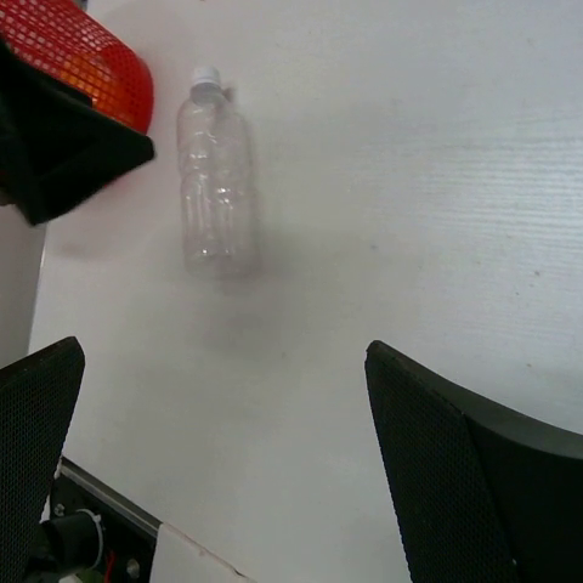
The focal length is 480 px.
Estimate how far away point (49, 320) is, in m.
0.68
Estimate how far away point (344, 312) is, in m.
0.39
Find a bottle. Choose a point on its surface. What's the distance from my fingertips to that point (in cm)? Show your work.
Where the fingertips would meet: pixel (223, 351), depth: about 14.9 cm
Bottle: pixel (214, 170), depth: about 48.3 cm
Ahead = object depth - fingertip depth = 48.3 - 14.9 = 33.4 cm
Right of the fingertips: about -2.3 cm
Down from the fingertips: about -14.7 cm
Distance = sqrt(ahead^2 + right^2 + down^2) = sqrt(33.4^2 + (-2.3)^2 + (-14.7)^2) = 36.6 cm
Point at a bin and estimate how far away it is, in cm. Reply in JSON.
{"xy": [84, 55], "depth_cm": 49.6}
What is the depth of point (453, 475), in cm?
8.8
